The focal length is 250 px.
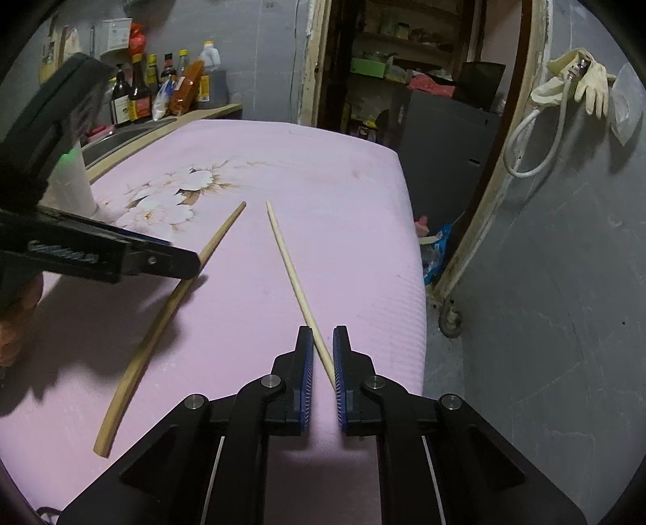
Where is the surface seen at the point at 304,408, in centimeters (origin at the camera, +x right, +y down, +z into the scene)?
(-0.5, 4.5, 7.1)

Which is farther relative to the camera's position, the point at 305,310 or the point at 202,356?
the point at 305,310

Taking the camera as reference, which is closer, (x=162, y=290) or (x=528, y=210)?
(x=162, y=290)

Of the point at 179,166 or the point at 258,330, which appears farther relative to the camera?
the point at 179,166

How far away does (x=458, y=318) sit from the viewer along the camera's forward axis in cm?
99.6

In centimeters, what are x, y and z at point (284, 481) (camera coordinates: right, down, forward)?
(-1.6, 9.7, 8.2)

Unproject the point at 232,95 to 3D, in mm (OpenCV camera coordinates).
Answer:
(-302, -597, 661)

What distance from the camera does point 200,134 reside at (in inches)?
15.21

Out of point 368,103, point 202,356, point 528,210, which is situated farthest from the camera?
point 368,103

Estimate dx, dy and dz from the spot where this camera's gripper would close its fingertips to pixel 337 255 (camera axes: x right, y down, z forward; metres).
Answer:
(0.012, -0.047, 0.057)

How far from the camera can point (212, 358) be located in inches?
4.79

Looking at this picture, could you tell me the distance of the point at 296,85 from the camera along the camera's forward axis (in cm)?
62.3

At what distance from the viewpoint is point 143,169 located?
28.6cm

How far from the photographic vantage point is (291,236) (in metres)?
0.199

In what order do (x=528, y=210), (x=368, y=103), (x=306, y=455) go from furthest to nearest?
(x=368, y=103) > (x=528, y=210) > (x=306, y=455)

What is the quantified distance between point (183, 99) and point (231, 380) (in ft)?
2.705

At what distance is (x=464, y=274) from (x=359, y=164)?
93.0 centimetres

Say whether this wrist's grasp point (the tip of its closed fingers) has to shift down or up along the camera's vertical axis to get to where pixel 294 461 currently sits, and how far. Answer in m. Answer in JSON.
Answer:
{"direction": "down", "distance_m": 0.053}

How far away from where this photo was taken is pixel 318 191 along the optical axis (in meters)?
0.255

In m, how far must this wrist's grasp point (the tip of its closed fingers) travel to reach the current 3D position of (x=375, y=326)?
0.037

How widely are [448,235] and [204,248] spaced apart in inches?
45.92

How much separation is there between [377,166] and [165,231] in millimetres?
284

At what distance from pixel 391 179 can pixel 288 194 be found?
0.483ft

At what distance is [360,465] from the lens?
90mm

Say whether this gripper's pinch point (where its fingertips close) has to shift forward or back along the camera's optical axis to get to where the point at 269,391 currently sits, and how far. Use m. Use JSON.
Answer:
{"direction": "back", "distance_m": 0.057}

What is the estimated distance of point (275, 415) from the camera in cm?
6.6

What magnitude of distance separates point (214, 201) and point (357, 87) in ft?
6.232
